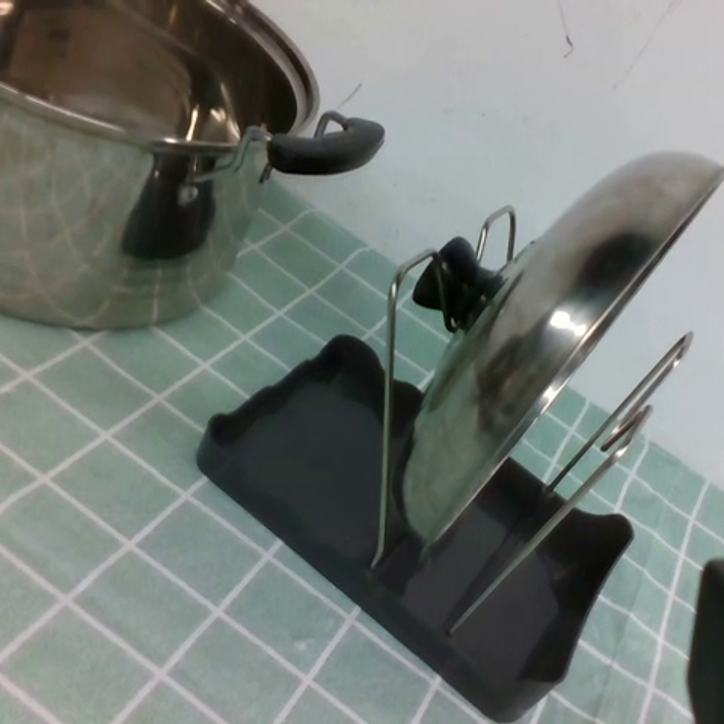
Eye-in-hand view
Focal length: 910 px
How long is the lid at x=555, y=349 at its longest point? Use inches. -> My estimate is 6.8 in.
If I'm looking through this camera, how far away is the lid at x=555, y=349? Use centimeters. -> Close to 31.0 cm.
